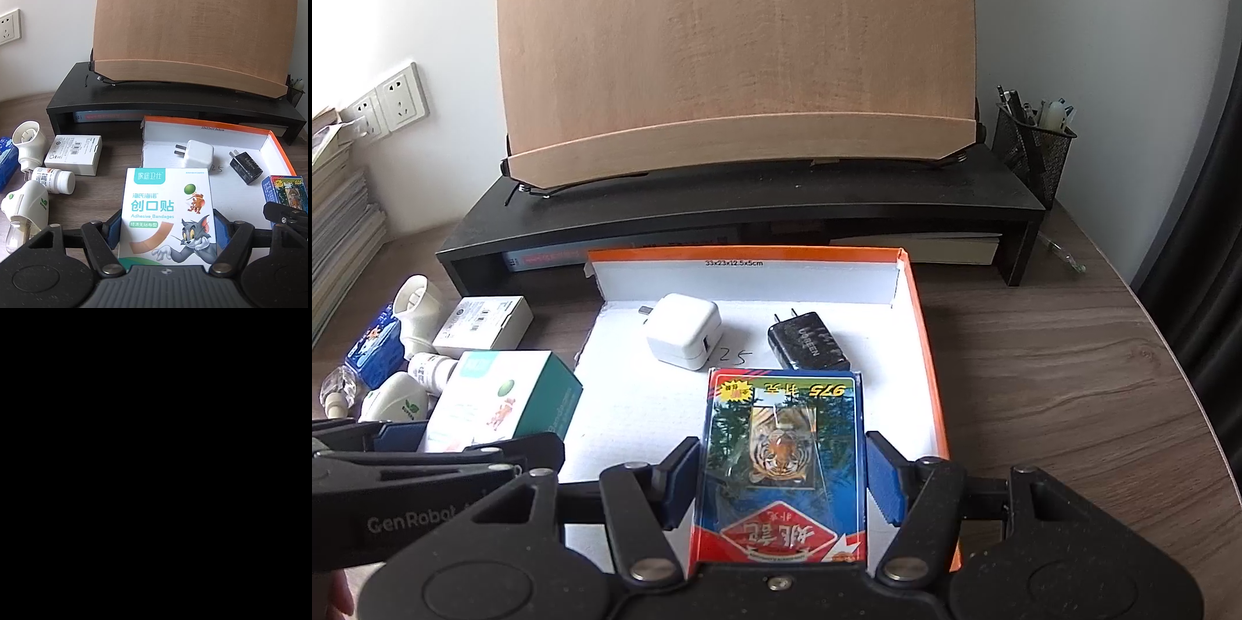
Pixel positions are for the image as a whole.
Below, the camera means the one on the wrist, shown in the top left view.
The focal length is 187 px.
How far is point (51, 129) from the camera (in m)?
0.291
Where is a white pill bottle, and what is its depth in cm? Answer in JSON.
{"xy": [54, 180], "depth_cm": 19.7}
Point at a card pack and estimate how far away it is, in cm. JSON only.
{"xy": [286, 192], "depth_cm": 16.4}
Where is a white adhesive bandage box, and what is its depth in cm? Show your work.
Position in the image: (167, 215)
Opposite edges: (122, 213), (213, 218)
Size in pixels = √((213 - 122)² + (218 - 213)²) = 91 px
Real size ≈ 6.5 cm
Distance = focal length · real size / size in pixels = 187 · 6.5 / 91 = 13.4 cm
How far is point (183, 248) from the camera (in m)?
0.115
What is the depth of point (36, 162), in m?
0.214
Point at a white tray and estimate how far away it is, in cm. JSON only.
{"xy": [279, 150], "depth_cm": 27.3}
